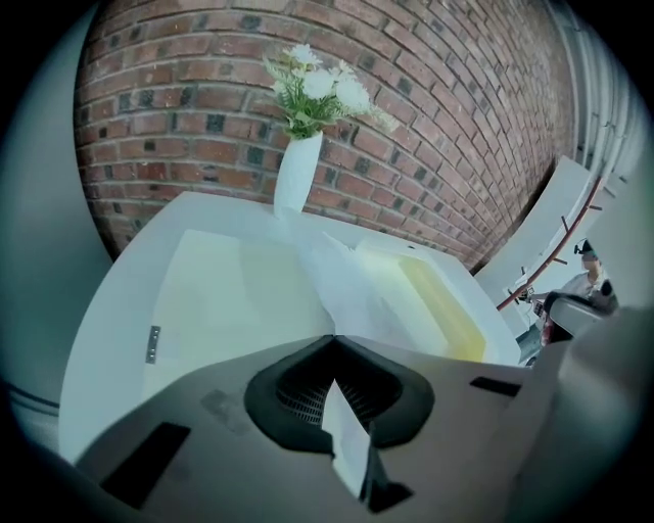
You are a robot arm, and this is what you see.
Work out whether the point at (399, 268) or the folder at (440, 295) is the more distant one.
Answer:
point at (399, 268)
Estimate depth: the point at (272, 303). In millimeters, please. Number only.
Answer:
182
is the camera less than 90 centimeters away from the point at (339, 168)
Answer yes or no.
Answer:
yes
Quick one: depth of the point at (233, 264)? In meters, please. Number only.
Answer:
0.198
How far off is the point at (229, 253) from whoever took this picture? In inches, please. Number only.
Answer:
8.1
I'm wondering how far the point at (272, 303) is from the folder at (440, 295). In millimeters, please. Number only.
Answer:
339
